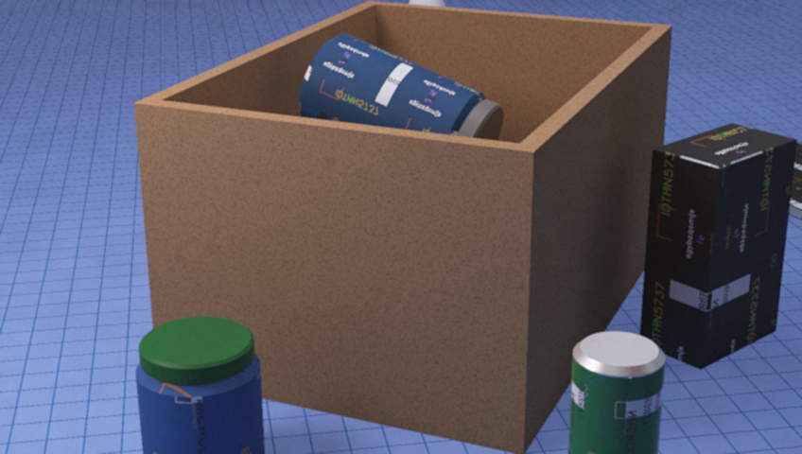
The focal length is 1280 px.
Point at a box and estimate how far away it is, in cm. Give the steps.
Location: (716, 241)
Opposite edges: (700, 369), (727, 124)
Span in the image = sqrt((727 - 700)^2 + (369 - 124)^2) = 246 px
Physical span: about 19.7 cm
Depth = focal length * physical span / span in the image = 1280 * 19.7 / 246 = 102.5 cm
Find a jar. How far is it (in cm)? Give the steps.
Location: (200, 389)
Opposite edges: (137, 389), (260, 383)
Span in the image = sqrt((260 - 137)^2 + (389 - 383)^2) = 123 px
Physical span: about 7.8 cm
Depth = focal length * physical span / span in the image = 1280 * 7.8 / 123 = 81.2 cm
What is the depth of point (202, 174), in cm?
91.4
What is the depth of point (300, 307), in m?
0.920
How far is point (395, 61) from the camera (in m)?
1.043
